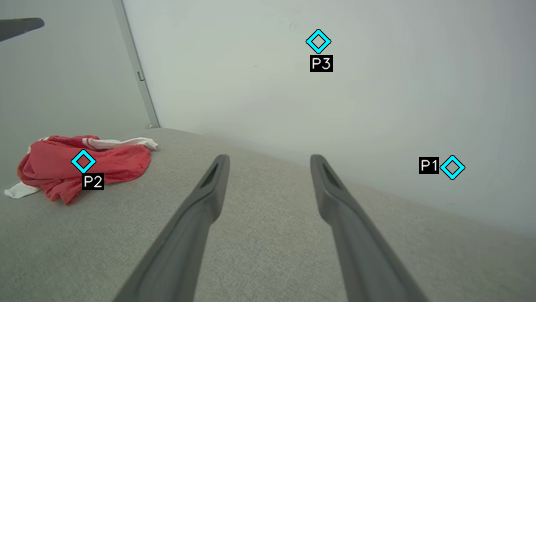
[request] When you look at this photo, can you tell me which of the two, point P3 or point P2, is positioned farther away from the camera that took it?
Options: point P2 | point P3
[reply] point P3
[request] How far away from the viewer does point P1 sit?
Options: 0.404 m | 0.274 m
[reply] 0.404 m
